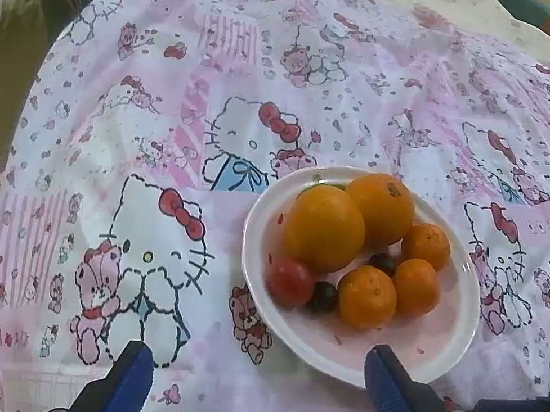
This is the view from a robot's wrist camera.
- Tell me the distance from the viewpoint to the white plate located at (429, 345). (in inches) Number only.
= 9
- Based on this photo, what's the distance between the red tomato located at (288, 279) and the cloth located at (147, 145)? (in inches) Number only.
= 6
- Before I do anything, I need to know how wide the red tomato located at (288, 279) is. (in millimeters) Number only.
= 34
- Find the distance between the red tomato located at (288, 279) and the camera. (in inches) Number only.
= 9
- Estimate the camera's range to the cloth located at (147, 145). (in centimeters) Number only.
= 27
